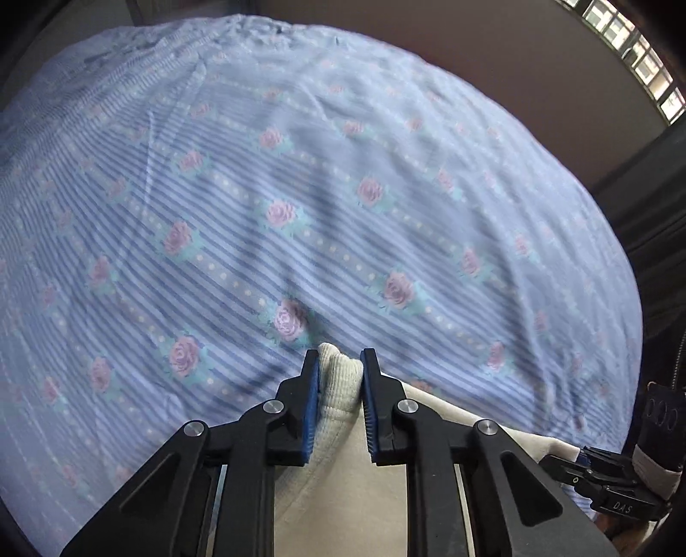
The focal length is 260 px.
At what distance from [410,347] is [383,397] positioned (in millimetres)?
56

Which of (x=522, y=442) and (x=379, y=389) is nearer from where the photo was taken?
(x=379, y=389)

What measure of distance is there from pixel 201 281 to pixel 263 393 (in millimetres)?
65

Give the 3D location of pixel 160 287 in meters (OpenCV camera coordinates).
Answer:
(-0.096, -0.002, 0.118)

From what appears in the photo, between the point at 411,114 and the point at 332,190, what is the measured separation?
0.443 feet

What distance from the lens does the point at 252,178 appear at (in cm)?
14.7

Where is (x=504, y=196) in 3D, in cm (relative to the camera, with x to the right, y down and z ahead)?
(14.8, -8.5, 19.3)

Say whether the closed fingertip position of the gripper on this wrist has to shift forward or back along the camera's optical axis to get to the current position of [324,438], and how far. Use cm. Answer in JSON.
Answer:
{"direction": "back", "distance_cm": 4.0}

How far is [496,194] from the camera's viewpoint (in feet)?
0.622

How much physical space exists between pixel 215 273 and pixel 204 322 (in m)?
0.026

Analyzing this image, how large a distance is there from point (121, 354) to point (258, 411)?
97 mm

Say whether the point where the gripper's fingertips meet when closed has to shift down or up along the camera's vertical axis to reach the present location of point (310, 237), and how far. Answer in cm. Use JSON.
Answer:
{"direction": "up", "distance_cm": 6.4}

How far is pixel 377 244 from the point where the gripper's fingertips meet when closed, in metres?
0.068

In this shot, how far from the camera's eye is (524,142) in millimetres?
253

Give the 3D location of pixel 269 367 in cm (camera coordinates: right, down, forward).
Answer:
(-3.4, 3.6, 11.9)

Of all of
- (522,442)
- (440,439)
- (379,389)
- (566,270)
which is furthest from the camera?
(566,270)

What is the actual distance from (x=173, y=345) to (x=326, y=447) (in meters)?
0.087

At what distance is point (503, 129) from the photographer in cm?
24.7

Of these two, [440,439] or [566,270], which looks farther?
[566,270]

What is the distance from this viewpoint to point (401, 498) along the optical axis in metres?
0.110

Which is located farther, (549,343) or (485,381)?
(549,343)

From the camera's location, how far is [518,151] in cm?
23.6

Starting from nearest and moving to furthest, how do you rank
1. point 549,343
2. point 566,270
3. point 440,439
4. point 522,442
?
point 440,439 → point 522,442 → point 549,343 → point 566,270

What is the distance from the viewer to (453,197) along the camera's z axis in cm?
17.4

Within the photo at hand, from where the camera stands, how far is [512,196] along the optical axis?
196 mm

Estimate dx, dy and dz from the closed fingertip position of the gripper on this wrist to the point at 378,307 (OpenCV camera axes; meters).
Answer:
(0.021, -0.026, 0.007)

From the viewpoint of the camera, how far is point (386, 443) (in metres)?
0.066
